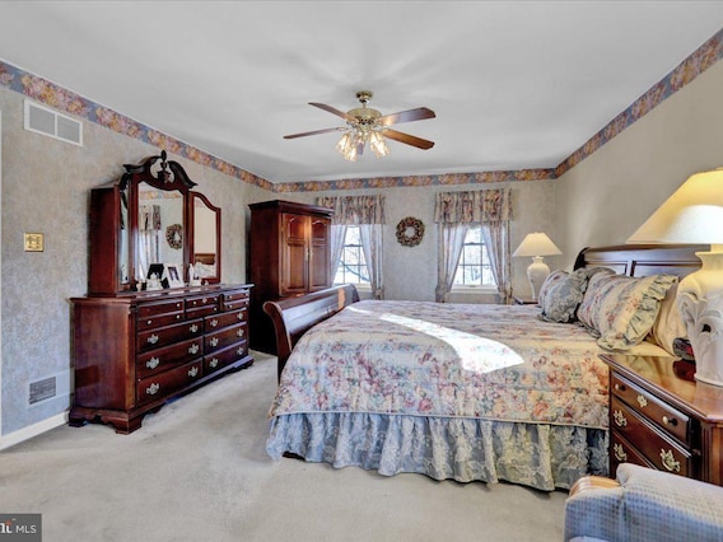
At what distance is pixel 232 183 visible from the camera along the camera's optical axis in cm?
511

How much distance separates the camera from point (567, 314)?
9.00 feet

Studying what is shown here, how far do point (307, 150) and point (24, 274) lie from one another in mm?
2896

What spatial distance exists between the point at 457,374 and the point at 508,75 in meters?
2.10

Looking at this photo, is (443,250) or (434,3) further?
(443,250)

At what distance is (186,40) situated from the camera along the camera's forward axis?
7.18ft

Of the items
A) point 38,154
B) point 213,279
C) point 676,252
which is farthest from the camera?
point 213,279

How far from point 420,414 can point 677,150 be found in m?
2.43

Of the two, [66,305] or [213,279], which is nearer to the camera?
[66,305]

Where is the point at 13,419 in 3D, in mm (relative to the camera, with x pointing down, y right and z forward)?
(1030, -2417, 2561)

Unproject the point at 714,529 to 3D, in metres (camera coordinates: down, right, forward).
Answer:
(0.52, 0.72, 0.75)

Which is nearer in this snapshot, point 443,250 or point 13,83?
point 13,83

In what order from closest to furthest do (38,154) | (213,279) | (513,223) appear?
(38,154) < (213,279) < (513,223)

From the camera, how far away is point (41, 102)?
8.95 feet

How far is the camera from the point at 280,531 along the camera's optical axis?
5.69ft

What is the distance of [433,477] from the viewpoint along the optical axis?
2.12m

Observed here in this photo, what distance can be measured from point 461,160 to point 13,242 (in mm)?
4577

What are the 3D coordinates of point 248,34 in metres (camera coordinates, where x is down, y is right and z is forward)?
(-1.37, -0.65, 2.14)

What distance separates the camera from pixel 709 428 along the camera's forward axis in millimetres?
1166

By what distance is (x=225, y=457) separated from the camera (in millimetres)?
2385

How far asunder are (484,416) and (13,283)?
10.6 ft

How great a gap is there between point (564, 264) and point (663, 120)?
2.50m

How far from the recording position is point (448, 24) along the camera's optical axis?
203cm
